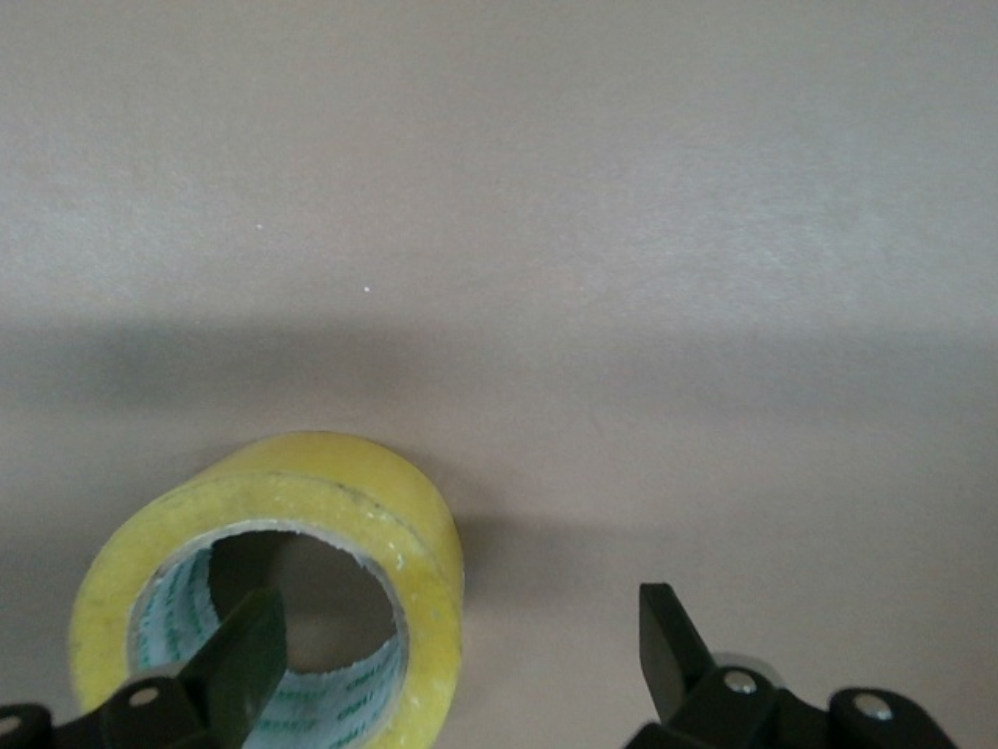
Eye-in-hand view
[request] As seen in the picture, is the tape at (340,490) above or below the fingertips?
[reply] In the picture, the tape at (340,490) is above the fingertips.
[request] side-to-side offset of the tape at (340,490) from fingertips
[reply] Best guess: 1.2 in left.
